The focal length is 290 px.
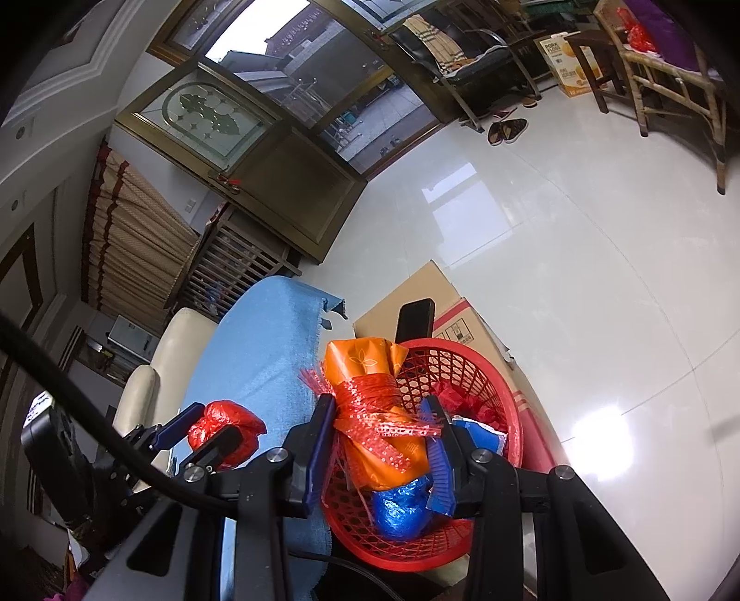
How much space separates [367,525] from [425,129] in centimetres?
279.4

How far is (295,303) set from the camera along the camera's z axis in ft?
1.609

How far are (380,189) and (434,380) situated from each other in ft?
6.974

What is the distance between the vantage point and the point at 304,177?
200.1 cm

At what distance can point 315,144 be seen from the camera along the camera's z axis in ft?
6.655

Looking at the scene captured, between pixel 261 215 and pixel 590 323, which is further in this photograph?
pixel 261 215

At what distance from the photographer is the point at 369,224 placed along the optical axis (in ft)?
6.366

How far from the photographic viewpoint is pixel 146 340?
354.0 cm

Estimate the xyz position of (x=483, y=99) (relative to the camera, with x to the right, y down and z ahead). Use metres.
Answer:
(0.894, -1.850, 1.649)

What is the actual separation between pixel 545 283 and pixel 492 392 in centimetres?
76.6

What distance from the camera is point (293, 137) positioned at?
1.881m

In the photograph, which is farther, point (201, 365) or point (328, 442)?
point (201, 365)

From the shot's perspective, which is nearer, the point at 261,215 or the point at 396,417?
the point at 396,417

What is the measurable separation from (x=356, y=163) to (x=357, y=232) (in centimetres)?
109.9

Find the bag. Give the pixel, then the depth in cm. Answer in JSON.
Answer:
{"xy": [226, 419], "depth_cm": 21.2}

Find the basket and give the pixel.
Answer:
(467, 370)

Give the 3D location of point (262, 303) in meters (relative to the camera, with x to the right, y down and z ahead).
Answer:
(-0.259, -0.051, 0.630)

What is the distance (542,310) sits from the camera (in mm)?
802

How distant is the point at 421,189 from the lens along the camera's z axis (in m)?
1.698
